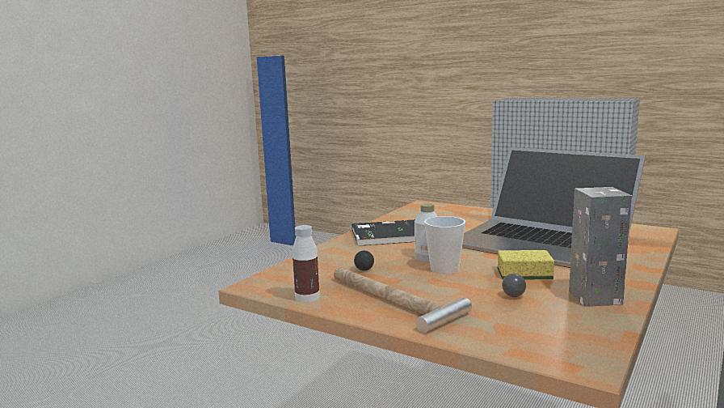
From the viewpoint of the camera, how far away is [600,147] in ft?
6.942

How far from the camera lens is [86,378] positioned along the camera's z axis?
2.440 m

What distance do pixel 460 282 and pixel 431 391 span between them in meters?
1.282

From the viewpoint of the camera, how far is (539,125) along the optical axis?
222.1cm

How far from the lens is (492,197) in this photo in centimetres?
239.1

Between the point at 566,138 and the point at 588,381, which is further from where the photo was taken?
the point at 566,138

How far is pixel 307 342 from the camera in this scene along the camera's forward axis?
2.686m

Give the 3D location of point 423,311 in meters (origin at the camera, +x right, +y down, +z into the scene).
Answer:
(0.103, 0.181, 0.964)

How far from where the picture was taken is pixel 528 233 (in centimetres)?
136.8

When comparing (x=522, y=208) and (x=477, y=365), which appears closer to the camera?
(x=477, y=365)

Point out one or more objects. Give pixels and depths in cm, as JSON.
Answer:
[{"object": "laptop", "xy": [549, 198], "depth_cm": 143.8}, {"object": "sponge", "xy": [526, 264], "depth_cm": 110.9}, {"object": "box", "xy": [599, 245], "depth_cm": 96.1}, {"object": "cup", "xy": [444, 243], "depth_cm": 113.8}]

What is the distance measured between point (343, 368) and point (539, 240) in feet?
4.520

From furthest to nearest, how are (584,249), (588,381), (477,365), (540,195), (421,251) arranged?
(540,195) > (421,251) > (584,249) > (477,365) > (588,381)

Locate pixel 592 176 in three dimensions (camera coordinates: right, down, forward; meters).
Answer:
(0.564, -0.066, 1.396)

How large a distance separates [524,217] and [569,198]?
11.7 cm

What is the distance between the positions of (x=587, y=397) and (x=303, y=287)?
506mm

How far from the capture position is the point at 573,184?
141.6 centimetres

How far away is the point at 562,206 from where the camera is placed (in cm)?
141.2
